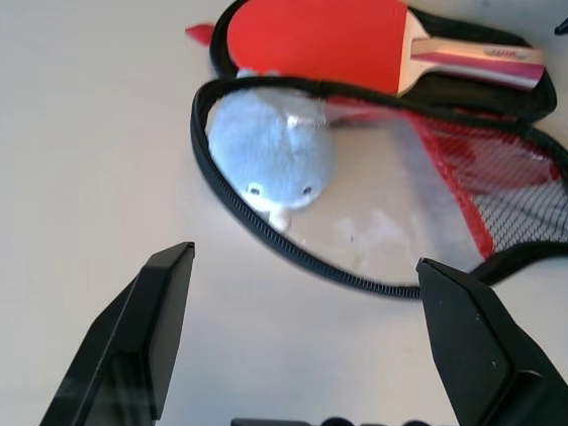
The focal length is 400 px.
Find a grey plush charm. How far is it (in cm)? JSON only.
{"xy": [269, 137], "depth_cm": 22.8}
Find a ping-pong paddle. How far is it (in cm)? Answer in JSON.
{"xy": [316, 46], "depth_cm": 32.5}
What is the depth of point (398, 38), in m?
0.333
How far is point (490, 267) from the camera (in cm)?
25.7
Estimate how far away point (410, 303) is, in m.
0.255
